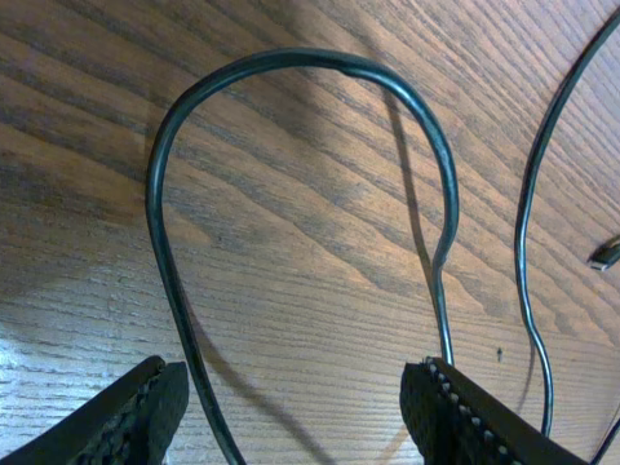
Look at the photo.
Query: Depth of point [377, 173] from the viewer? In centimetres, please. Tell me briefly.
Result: Point [377, 173] has a depth from the camera of 16.9 cm.
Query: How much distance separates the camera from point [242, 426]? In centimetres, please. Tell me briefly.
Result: The estimated depth of point [242, 426] from the camera is 16.1 cm.
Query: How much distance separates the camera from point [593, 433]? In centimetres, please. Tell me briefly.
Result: Point [593, 433] is at a depth of 35.7 cm.
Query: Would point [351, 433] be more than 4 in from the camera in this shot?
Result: yes
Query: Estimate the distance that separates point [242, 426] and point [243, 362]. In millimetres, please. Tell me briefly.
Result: Measured point to point, point [242, 426] and point [243, 362] are 28 mm apart.
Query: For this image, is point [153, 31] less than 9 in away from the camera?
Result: yes
